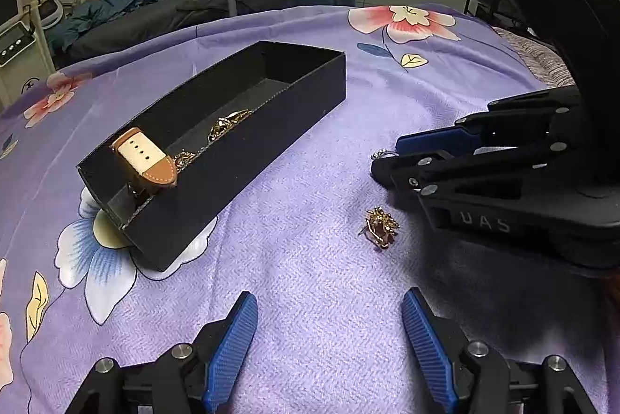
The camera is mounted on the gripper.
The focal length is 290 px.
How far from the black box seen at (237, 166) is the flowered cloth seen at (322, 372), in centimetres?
approximately 11.8 cm
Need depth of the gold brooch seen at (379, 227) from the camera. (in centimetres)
approximately 14.4 cm
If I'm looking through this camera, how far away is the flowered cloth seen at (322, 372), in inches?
approximately 4.1 in
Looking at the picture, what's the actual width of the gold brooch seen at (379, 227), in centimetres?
approximately 1.9 cm
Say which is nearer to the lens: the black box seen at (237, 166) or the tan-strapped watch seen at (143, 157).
the tan-strapped watch
